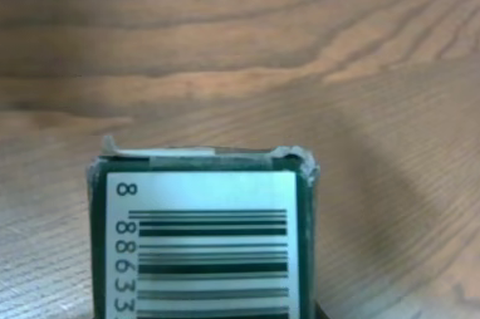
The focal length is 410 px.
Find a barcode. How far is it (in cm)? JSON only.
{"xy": [212, 260], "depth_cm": 6.2}
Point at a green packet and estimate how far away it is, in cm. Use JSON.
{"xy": [204, 209], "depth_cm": 6.2}
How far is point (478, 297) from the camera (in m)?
0.339
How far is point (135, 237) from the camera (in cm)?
6.2
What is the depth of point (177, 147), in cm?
21.9
